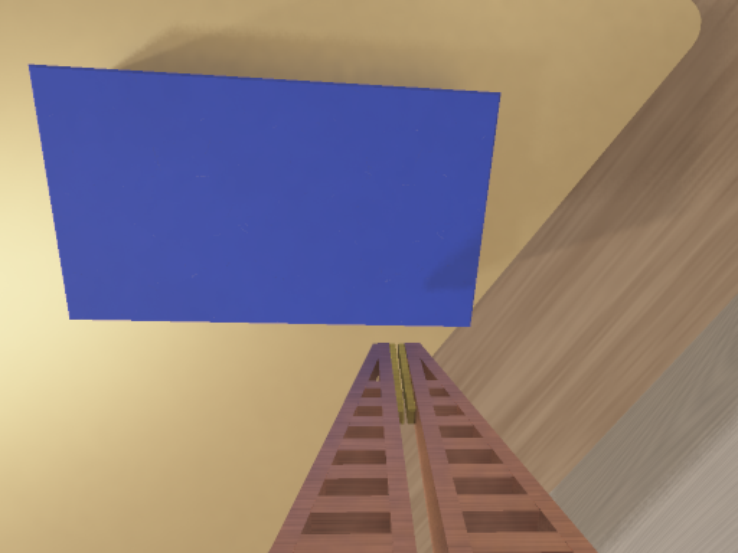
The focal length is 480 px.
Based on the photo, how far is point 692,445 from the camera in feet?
1.713

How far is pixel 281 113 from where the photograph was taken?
0.146 meters

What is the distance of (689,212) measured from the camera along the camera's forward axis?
0.714 ft

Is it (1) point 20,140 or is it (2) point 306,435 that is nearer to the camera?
(1) point 20,140

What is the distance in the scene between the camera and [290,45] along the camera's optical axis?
182 mm

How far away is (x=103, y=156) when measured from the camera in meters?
0.147

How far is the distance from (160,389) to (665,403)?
0.585 m

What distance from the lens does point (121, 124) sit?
5.69 inches

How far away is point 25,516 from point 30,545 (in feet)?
0.063

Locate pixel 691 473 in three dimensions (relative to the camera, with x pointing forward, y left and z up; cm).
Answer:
(50.8, -34.3, -21.0)

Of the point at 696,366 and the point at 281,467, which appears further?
the point at 696,366

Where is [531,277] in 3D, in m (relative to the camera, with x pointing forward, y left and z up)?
(0.223, -0.076, 0.000)

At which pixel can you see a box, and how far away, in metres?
(264,198), 0.154 metres

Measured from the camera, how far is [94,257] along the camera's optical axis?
15.7 cm

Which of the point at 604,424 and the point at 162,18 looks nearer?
the point at 162,18

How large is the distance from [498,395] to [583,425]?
5.2 centimetres

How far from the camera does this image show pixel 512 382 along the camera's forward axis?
0.240 meters

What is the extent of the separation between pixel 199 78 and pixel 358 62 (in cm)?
6.8
